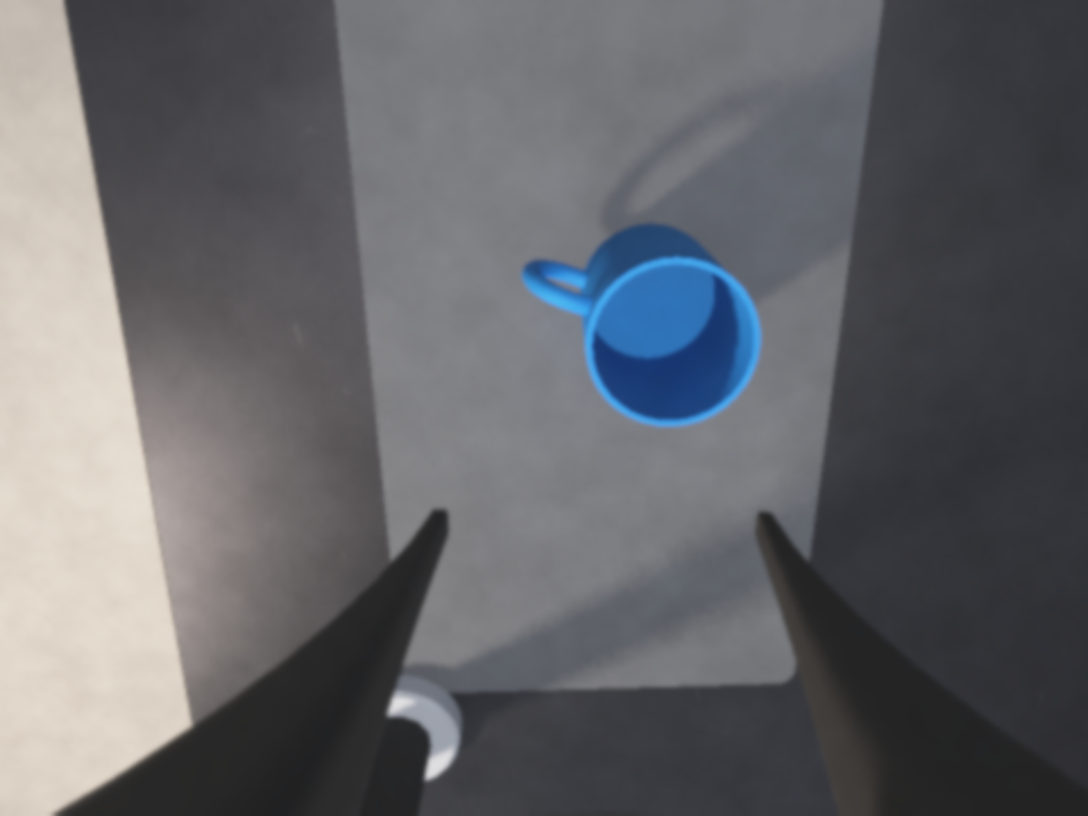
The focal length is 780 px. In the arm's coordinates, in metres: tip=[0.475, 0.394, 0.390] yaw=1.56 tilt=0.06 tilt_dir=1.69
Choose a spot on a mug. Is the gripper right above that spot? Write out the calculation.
Mug: pixel (658, 323)
Spot straight below the gripper: (573, 251)
Gap right in the image: about 0.052 m
Gap up in the image: about -0.043 m
Image right, in the arm's axes = (cos(yaw), sin(yaw)) = (cos(1.56), sin(1.56)) = (0.011, 1.000)
Image up, in the arm's axes = (-sin(yaw), cos(yaw)) = (-1.000, 0.011)
Move = gap right * image right + gap up * image up = 0.052 * (0.011, 1.000) + (-0.043) * (-1.000, 0.011) = (0.044, 0.052) m
Target = tip + move = (0.475, 0.394) + (0.044, 0.052) = (0.519, 0.446) m
Length of the move = sqrt(0.044^2 + 0.052^2) = 0.068 m
Lined up (within 0.02 m)? 0.068 >= 0.02, so no
